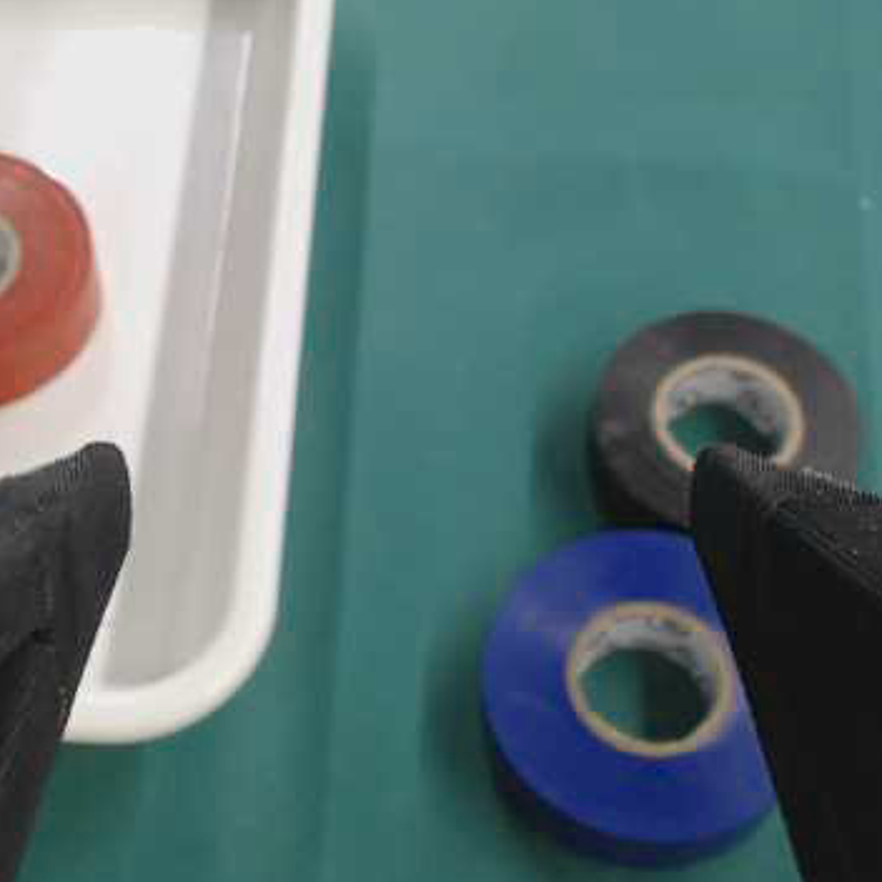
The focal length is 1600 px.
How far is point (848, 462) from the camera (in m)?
0.389
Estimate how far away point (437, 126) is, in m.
0.471
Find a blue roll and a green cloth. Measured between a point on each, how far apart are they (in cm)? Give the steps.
Blue roll: pixel (630, 800), depth ≈ 33.9 cm
Green cloth: pixel (870, 91), depth ≈ 48.2 cm
Difference across the image ≈ 20.3 cm
Depth difference = 48.2 - 33.9 = 14.3 cm
Distance = √(difference across the image² + depth difference²) = √(20.3² + 14.3²) = 24.8 cm
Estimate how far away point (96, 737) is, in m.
0.324
